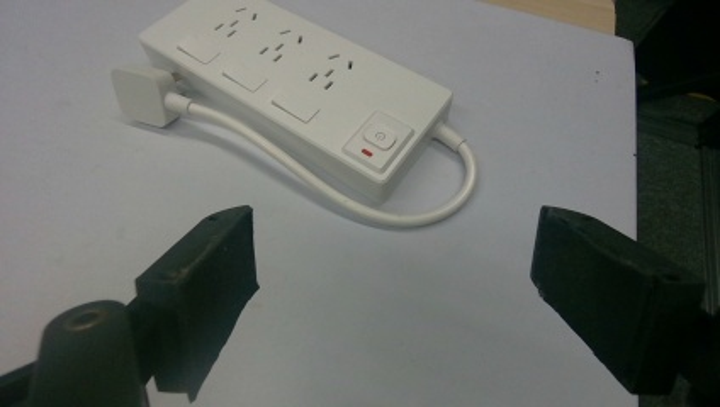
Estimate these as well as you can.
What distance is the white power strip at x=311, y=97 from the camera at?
About 0.235 meters
